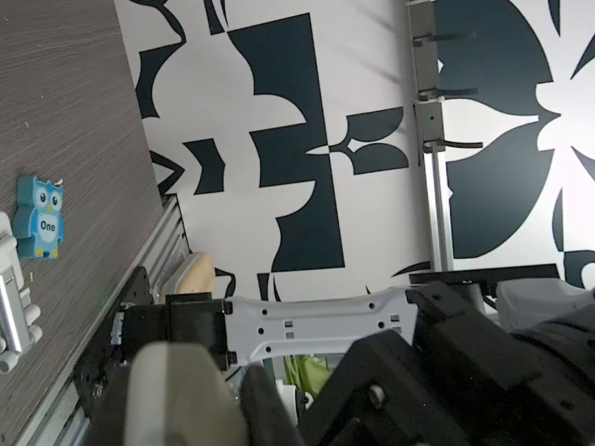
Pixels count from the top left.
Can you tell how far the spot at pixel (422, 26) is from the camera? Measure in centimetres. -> Close to 65.6 centimetres.
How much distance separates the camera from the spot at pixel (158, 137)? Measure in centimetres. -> Looks like 74.9 centimetres.
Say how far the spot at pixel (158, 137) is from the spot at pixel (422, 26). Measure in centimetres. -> Somewhere around 45.1 centimetres.
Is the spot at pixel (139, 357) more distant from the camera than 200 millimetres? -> No
